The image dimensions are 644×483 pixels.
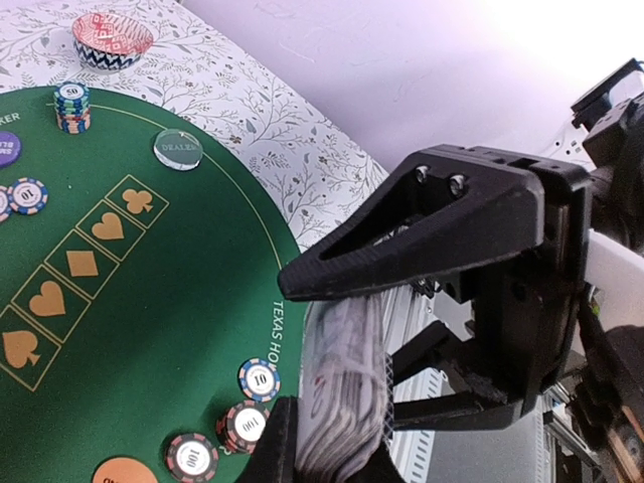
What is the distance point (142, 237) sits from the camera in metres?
0.291

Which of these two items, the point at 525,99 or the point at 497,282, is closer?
the point at 497,282

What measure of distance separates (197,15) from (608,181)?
862 millimetres

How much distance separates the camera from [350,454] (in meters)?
0.061

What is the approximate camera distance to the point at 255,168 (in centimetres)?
44.5

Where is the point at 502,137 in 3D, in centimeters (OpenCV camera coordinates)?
(38.3, -20.9, 62.6)

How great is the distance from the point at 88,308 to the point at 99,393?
0.225ft

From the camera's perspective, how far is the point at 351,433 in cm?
6.0

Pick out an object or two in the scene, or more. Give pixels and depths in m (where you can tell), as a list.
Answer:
- pale dealer disc (178, 150): 0.366 m
- purple disc (5, 151)

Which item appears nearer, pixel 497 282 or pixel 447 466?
pixel 497 282

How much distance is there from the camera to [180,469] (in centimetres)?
19.4

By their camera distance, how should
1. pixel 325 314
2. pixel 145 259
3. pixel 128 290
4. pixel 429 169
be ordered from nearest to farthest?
pixel 325 314 → pixel 429 169 → pixel 128 290 → pixel 145 259

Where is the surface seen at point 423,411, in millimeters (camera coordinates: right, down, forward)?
(42, 70, 121)

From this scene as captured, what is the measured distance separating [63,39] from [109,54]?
14.5 cm

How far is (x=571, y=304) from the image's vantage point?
0.104 meters

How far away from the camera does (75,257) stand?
0.785ft

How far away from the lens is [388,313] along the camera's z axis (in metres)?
0.447

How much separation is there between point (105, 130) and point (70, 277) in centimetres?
18.5
